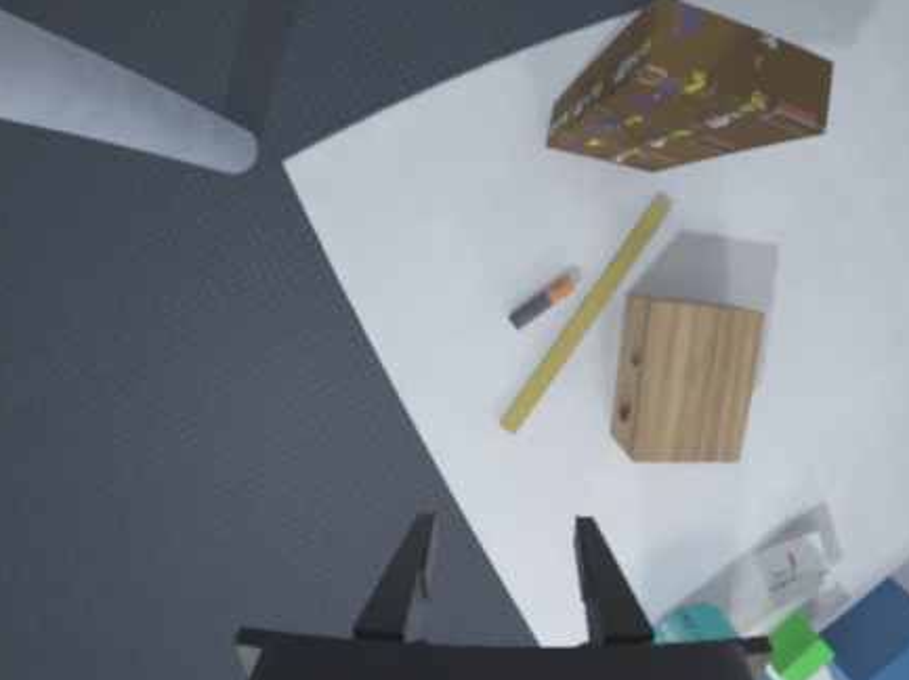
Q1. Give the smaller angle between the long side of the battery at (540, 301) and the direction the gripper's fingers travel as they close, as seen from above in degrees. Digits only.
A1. 37

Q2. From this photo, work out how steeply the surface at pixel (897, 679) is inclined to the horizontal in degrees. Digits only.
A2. 0

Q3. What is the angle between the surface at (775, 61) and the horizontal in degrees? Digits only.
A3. 0

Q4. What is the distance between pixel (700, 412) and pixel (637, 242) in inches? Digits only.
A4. 4.3

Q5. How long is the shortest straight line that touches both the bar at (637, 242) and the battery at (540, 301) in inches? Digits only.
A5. 0.4

